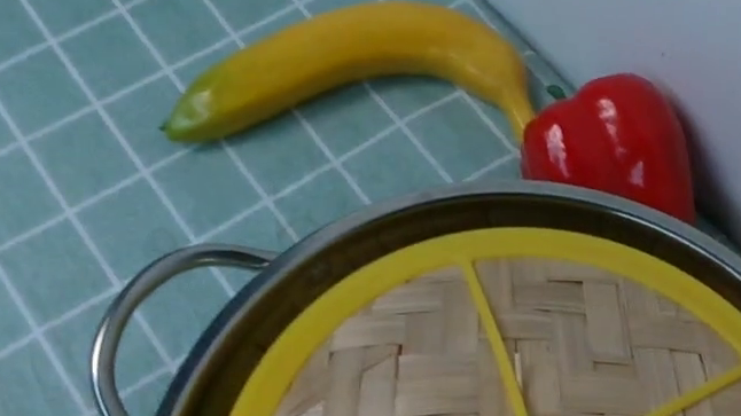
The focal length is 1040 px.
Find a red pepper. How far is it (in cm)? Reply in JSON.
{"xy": [603, 138], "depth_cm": 47.8}
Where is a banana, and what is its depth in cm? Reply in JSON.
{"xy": [369, 40], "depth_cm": 54.5}
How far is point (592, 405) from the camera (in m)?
0.370
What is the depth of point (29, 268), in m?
0.495
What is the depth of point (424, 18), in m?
0.550
